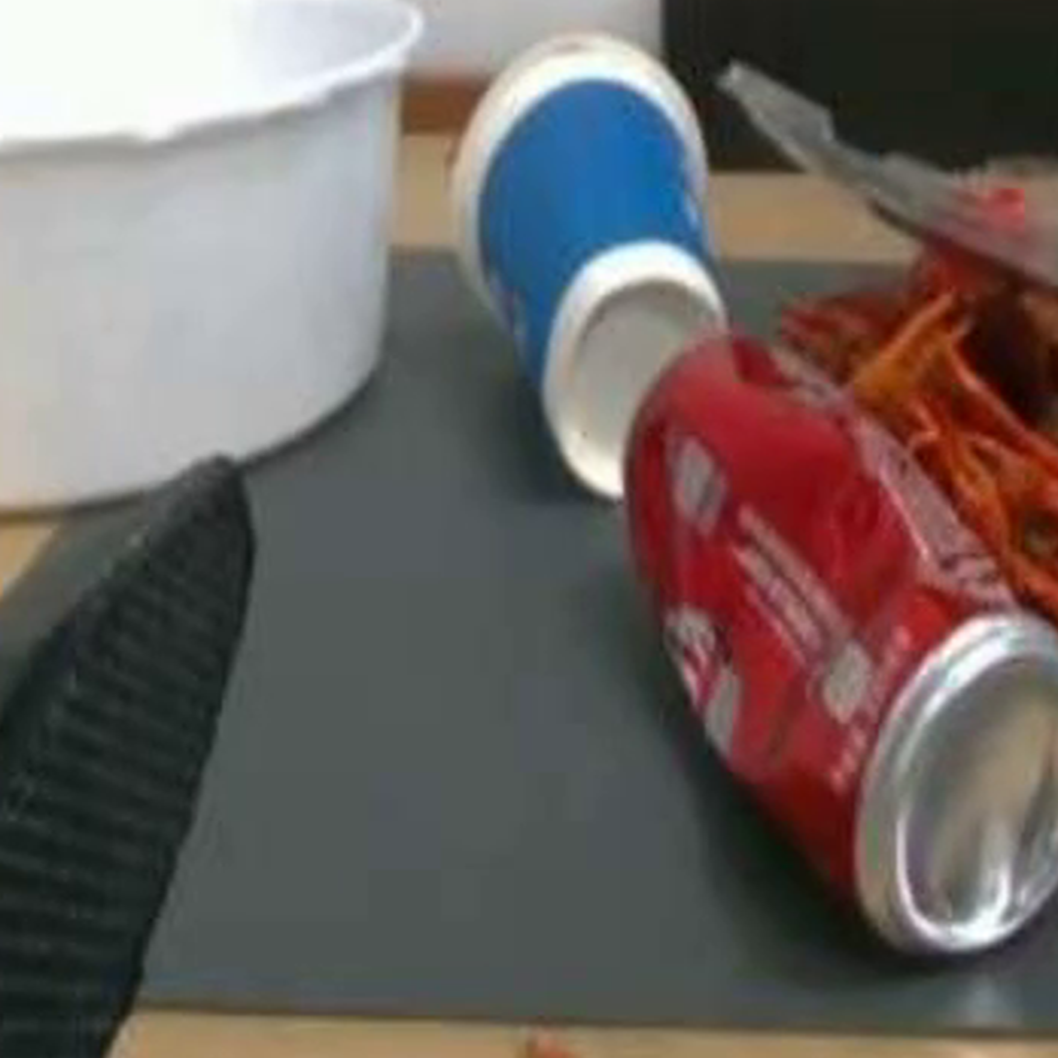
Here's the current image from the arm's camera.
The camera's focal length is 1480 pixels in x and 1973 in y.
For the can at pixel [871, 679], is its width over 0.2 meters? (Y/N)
N
